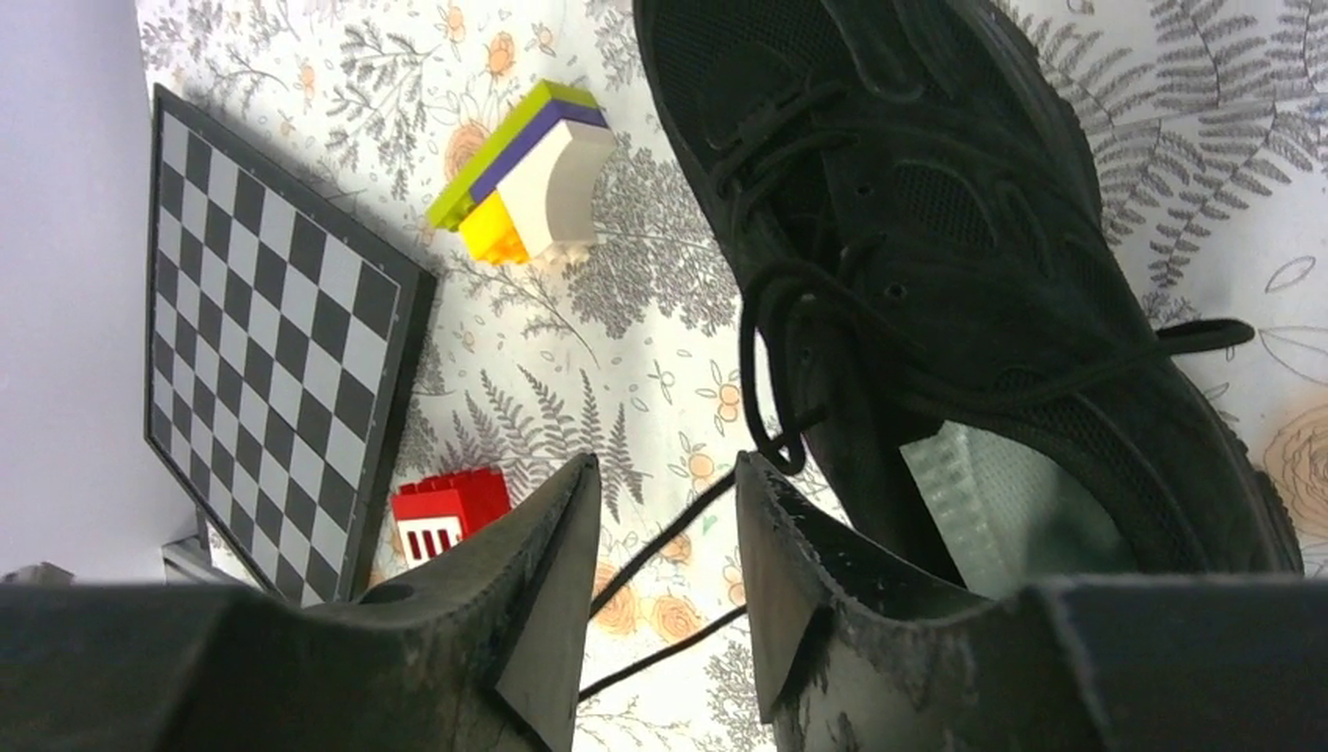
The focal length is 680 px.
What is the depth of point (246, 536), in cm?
52.4
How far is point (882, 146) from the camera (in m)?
0.167
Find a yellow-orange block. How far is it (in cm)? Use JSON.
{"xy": [495, 246], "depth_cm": 31.3}
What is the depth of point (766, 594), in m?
0.103
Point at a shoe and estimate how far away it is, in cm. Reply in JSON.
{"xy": [993, 422], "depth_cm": 14.1}
